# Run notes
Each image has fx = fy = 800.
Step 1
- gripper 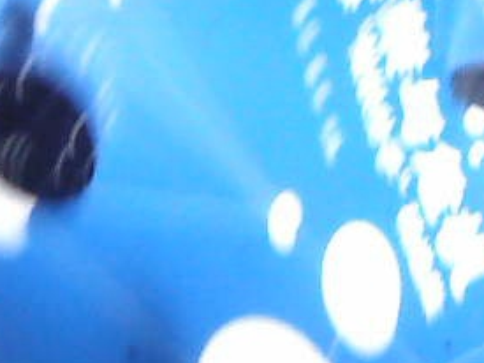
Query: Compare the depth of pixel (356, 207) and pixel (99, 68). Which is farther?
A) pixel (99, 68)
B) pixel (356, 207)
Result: B
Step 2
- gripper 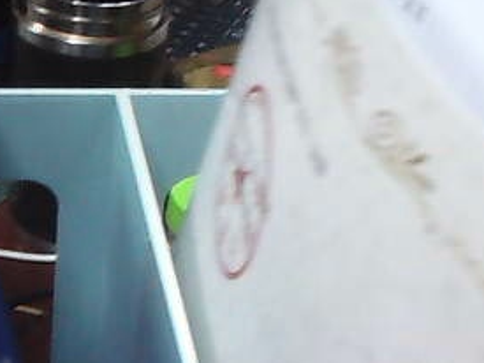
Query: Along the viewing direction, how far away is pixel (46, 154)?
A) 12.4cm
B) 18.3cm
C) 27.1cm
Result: C
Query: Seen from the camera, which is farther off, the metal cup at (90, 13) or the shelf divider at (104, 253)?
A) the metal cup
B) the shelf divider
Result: A
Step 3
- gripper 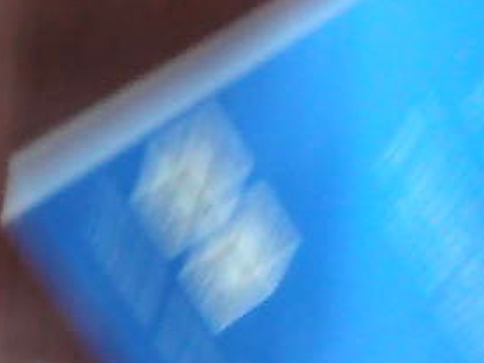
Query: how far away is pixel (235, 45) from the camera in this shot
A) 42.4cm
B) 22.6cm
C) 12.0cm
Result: B
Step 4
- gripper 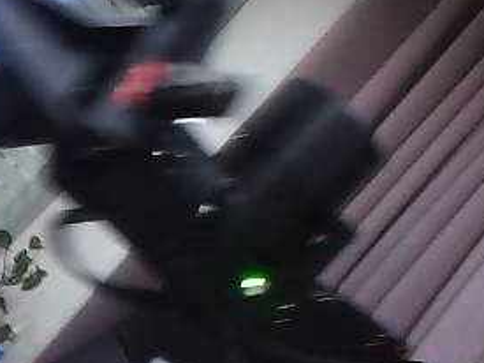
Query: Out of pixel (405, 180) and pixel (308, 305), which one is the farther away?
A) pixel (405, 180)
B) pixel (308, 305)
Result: A
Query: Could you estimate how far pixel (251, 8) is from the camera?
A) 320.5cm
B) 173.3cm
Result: B
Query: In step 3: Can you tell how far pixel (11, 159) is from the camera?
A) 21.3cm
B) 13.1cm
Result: A
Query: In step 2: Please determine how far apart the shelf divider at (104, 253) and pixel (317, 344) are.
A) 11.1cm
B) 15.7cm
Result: B
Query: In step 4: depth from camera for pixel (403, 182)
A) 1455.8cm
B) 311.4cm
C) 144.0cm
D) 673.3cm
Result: C
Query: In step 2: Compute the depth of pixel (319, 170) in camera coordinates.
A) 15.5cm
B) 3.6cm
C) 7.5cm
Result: A
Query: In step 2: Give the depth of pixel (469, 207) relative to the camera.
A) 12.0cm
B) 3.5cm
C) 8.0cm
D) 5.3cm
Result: A
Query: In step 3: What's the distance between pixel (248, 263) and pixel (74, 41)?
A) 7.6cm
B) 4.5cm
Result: A
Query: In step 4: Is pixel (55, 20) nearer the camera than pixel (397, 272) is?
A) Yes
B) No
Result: A
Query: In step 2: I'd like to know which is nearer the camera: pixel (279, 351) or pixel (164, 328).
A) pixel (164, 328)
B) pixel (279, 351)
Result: B
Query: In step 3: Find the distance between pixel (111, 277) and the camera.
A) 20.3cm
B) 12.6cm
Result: A
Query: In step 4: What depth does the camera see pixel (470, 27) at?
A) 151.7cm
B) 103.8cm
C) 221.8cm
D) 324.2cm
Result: A
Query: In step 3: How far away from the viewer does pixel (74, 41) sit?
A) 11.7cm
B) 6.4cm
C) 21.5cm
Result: C
